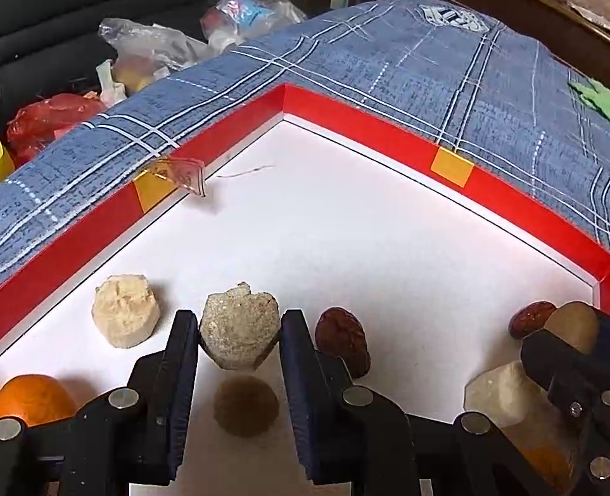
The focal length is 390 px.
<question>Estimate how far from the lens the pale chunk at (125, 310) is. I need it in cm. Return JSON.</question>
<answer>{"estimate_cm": 13.7}</answer>
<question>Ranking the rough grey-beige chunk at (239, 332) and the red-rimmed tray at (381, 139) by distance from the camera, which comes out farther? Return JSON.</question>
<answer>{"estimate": "red-rimmed tray"}</answer>
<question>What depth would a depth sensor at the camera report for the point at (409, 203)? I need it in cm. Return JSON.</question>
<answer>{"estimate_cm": 22.4}</answer>
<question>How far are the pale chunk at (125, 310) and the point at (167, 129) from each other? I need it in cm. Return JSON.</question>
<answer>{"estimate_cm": 13.5}</answer>
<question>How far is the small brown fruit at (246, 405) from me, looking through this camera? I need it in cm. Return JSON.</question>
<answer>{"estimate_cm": 13.6}</answer>
